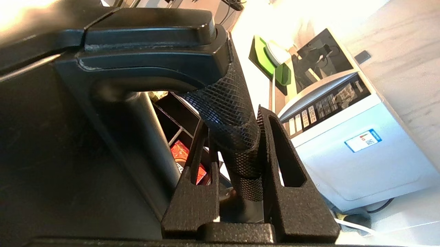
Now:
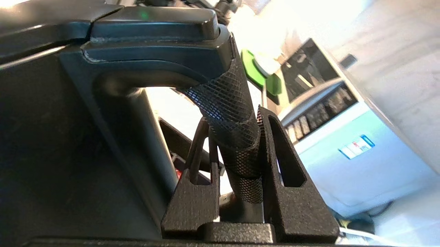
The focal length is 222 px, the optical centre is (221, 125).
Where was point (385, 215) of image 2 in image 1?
[383, 212]
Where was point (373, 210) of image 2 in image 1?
[372, 206]
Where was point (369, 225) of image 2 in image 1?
[366, 220]
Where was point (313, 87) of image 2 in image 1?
[324, 77]
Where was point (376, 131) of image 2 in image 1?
[385, 125]
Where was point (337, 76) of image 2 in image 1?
[351, 67]
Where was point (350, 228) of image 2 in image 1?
[346, 221]
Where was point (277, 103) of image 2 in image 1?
[285, 94]
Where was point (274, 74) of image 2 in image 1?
[284, 64]
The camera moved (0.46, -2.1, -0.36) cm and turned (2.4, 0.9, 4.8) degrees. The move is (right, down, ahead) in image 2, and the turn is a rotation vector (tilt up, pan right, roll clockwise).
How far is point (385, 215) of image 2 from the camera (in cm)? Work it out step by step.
In image 1: (383, 212)
Lens distortion: small
With the camera's turn undone = (383, 212) rotated by (-2.4, -0.9, -4.8) degrees = (387, 208)
Shift in y = 208 − 215 = -7 px, too small to triangulate
Depth ≈ 59.1 cm
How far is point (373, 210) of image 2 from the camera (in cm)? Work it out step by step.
In image 1: (372, 206)
Lens distortion: small
With the camera's turn undone = (372, 206) rotated by (-2.4, -0.9, -4.8) degrees = (376, 203)
Shift in y = 203 − 210 = -7 px, too small to triangulate
Depth ≈ 61.6 cm
